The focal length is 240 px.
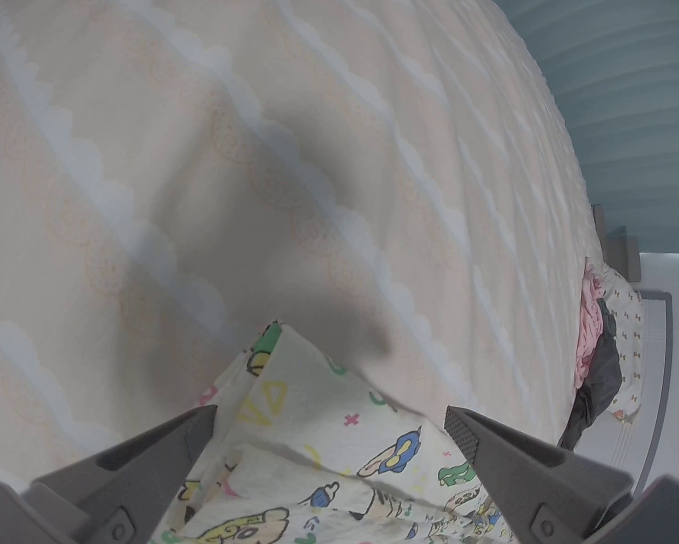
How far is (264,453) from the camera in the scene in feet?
0.258

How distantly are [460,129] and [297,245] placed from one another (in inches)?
7.53

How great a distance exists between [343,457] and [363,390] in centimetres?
3.9

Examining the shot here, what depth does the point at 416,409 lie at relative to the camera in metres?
0.146

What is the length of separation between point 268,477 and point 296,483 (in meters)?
0.015

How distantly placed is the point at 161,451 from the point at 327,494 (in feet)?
0.279

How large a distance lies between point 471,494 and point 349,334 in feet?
0.905

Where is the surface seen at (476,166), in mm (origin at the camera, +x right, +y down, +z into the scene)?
(126, -99, 197)

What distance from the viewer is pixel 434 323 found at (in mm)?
157

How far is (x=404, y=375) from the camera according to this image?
0.142 m

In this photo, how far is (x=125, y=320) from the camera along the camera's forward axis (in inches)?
2.90

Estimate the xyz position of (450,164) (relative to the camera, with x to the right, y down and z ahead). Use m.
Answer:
(0.087, -0.086, 0.173)

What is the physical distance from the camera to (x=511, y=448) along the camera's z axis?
4.8 cm

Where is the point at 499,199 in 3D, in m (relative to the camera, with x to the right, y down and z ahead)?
(0.164, -0.077, 0.217)

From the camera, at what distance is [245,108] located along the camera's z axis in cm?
10.1

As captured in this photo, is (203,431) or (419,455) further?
(419,455)

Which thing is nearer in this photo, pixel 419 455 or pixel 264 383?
pixel 264 383

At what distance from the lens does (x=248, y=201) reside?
10.1cm

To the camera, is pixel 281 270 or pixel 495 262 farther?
pixel 495 262

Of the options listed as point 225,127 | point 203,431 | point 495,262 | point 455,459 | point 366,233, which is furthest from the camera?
point 495,262

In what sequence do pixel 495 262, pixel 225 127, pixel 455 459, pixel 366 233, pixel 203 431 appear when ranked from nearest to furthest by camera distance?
pixel 203 431 → pixel 225 127 → pixel 366 233 → pixel 455 459 → pixel 495 262

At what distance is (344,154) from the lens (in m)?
0.127

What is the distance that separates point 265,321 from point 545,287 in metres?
0.394
